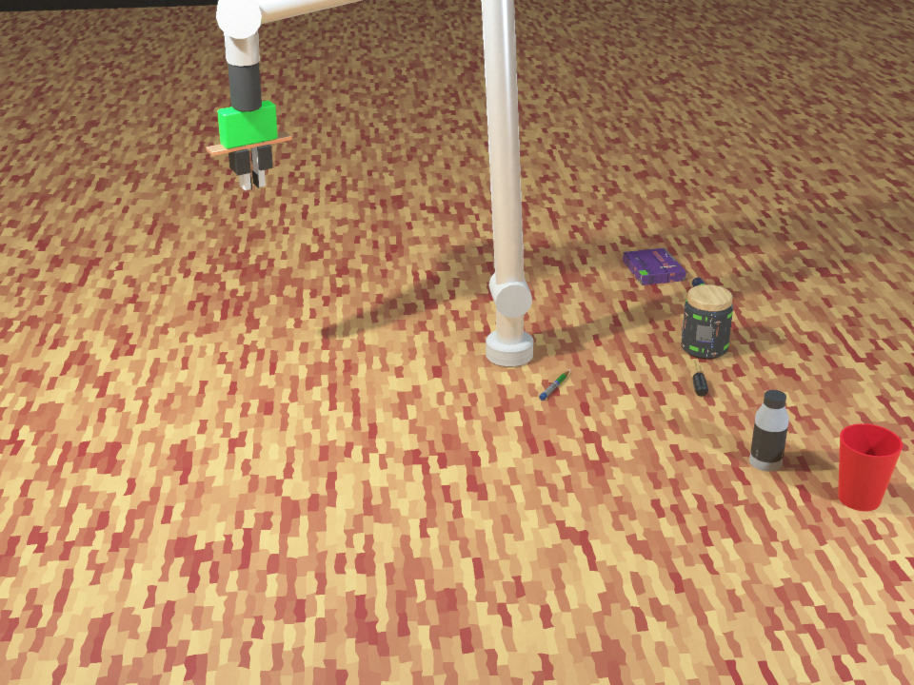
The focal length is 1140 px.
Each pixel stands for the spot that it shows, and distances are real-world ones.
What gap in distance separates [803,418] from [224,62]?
2.395 meters

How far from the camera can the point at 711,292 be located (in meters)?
1.884

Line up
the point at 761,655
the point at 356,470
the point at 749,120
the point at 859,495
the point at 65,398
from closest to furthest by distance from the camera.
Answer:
the point at 761,655, the point at 859,495, the point at 356,470, the point at 65,398, the point at 749,120

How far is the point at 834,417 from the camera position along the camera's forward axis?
1743 millimetres

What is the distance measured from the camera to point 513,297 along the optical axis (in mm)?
1826

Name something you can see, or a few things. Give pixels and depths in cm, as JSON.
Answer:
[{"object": "cup", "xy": [866, 470], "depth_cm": 149.9}, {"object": "pencil", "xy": [553, 386], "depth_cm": 181.4}]

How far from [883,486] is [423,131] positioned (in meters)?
1.724

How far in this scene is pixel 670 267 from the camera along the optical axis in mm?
2162

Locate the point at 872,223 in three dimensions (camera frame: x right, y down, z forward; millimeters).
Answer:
(872, -251, 2389)

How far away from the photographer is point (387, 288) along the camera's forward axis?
7.037ft

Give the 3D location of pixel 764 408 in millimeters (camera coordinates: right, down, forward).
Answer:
(430, 92, 1590)

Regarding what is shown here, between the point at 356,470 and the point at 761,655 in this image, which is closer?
the point at 761,655

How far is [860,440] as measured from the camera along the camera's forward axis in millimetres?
1558

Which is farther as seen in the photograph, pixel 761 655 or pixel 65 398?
pixel 65 398

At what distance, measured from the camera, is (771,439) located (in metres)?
1.595

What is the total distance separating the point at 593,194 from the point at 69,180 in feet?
3.997

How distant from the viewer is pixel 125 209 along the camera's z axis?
2498 millimetres

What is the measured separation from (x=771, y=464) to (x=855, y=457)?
0.472 ft
